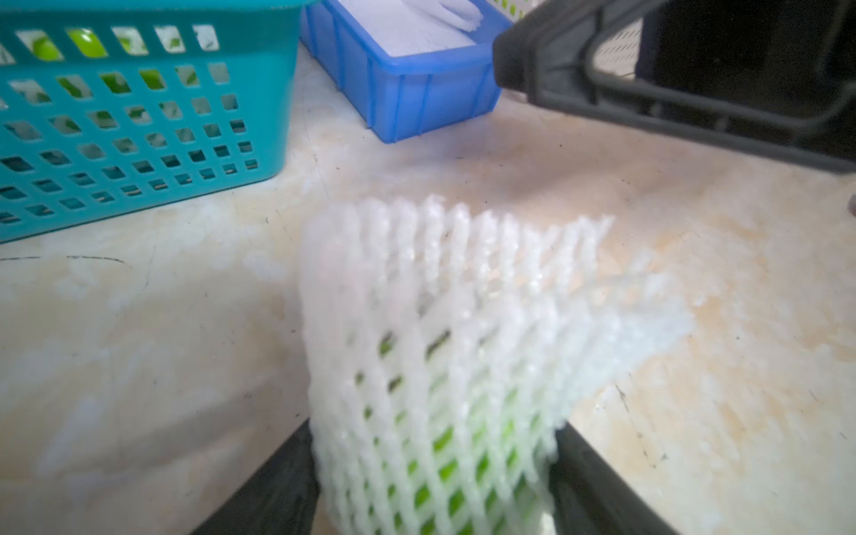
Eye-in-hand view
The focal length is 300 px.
range to the teal basket near <147, 97> from gripper tips (cm): 15
